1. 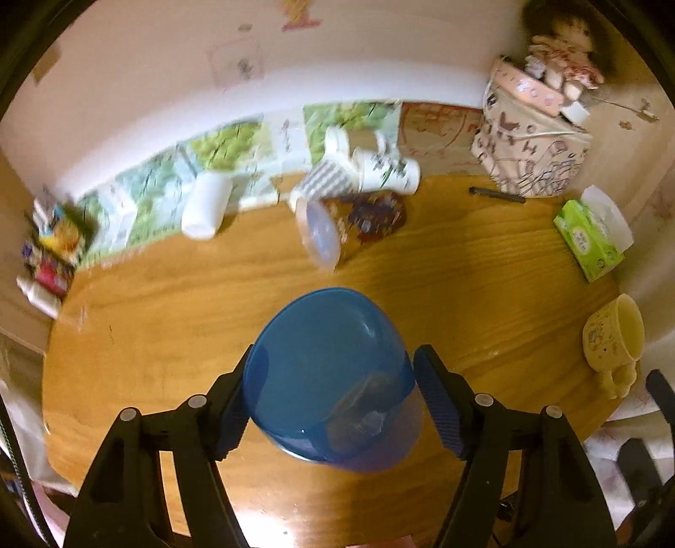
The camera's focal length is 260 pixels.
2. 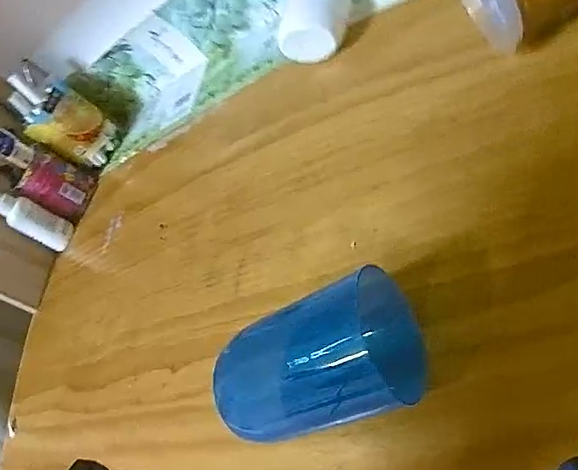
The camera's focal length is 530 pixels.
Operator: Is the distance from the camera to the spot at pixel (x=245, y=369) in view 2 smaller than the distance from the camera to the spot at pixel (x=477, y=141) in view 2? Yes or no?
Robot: yes
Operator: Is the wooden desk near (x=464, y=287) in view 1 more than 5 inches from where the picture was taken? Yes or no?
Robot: yes
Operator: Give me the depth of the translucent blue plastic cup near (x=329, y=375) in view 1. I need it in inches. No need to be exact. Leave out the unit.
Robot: 4
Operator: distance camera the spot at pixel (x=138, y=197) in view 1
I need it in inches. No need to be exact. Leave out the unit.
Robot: 15
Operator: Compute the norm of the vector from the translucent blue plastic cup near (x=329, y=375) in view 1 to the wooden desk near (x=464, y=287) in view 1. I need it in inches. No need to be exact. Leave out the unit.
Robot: 10
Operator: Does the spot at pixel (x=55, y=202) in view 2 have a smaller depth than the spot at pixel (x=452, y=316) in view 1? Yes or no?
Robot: no
